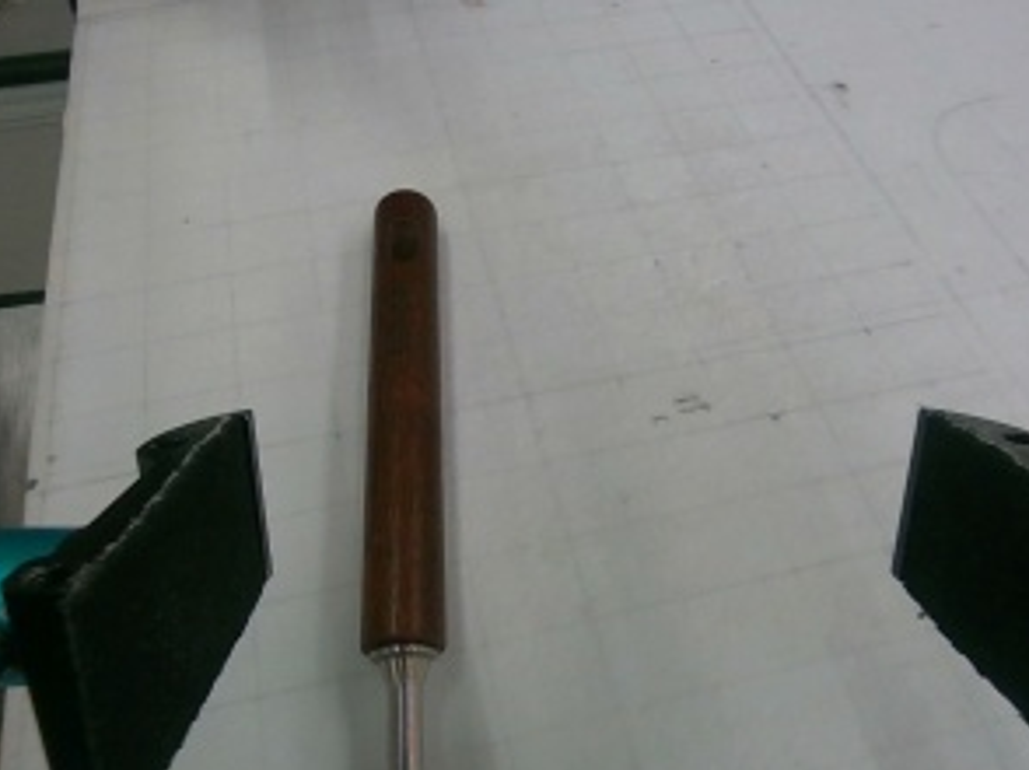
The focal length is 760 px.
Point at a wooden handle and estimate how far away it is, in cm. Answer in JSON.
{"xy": [404, 474], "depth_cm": 16.8}
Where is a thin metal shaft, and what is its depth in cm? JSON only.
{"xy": [404, 659], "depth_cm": 14.8}
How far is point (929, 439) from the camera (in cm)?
8.6
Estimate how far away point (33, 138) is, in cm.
117.5
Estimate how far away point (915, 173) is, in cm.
23.7
